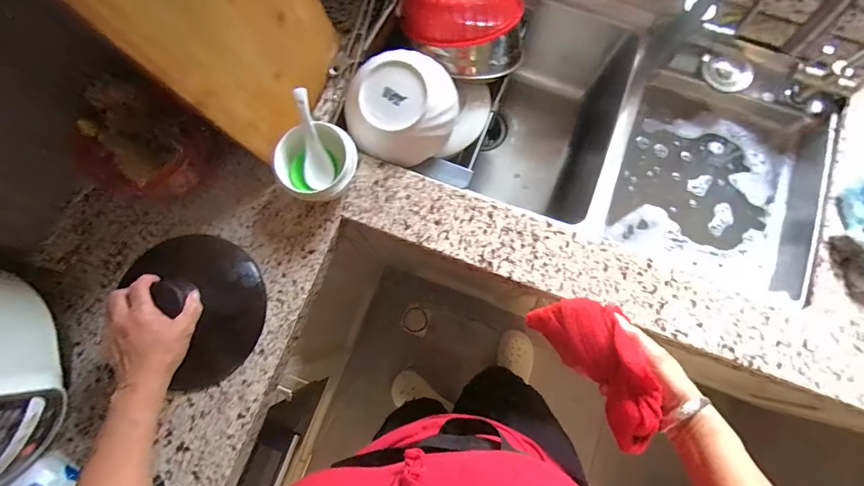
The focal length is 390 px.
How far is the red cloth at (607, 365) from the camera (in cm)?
43.0
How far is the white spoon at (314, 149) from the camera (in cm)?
55.3
